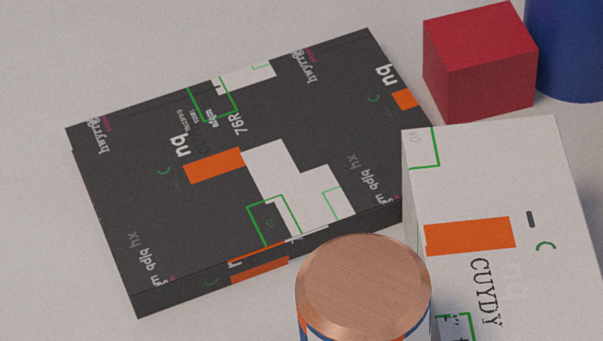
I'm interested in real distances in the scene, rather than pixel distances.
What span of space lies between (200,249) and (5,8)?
257mm

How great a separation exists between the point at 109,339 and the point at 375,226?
149mm

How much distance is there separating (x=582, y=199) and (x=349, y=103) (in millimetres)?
138

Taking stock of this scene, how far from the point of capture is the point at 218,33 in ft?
2.58

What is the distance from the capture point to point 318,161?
2.247 feet

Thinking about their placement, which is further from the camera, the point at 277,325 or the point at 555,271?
the point at 277,325

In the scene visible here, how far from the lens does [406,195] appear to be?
2.082 ft

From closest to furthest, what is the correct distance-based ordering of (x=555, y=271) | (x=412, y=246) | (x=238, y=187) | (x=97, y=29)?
(x=555, y=271)
(x=412, y=246)
(x=238, y=187)
(x=97, y=29)

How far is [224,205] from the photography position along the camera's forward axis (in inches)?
26.35

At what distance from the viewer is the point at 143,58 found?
0.78 meters

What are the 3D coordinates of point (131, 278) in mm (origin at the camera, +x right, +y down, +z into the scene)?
(-86, 54, 642)

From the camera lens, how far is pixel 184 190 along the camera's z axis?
0.68m

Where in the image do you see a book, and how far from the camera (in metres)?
[248, 169], 0.685 metres

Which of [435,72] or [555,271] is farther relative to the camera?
[435,72]

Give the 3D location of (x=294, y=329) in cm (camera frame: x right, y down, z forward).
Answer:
(-0.3, 8.0, 63.9)

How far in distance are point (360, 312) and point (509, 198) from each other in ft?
0.45

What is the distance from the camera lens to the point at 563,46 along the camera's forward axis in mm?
698

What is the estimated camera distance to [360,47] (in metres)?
0.74
